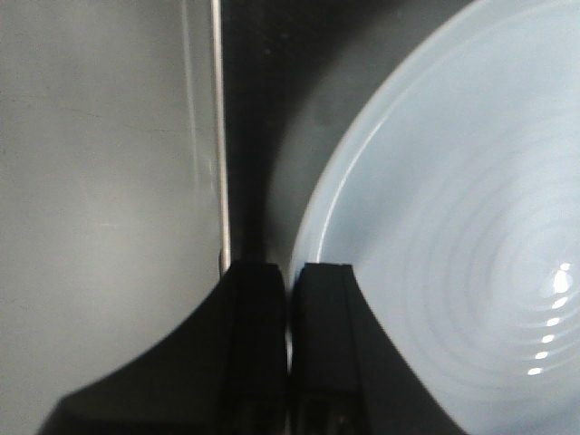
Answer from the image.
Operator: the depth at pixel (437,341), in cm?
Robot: around 14.4 centimeters
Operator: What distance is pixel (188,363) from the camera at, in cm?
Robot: around 7.1 centimeters
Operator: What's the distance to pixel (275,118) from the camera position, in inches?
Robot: around 4.8 inches
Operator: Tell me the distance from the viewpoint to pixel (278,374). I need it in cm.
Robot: around 7.6 centimeters
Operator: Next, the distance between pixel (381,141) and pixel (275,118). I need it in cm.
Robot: around 3.0 centimeters
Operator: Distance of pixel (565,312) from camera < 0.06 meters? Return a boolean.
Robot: false
